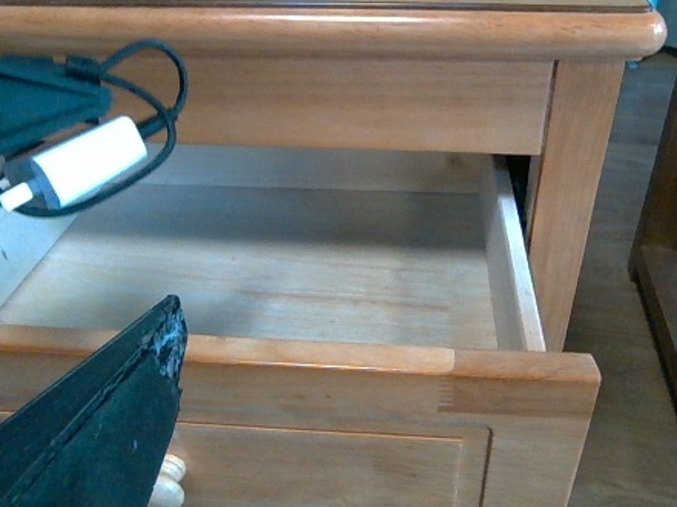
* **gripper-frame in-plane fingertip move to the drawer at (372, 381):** left: 10 millimetres, down: 122 millimetres
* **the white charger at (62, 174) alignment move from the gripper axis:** left: 116 millimetres, down: 35 millimetres
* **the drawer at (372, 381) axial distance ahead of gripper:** 91 millimetres
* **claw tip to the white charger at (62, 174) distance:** 161 millimetres
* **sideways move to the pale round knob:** left: 99 millimetres
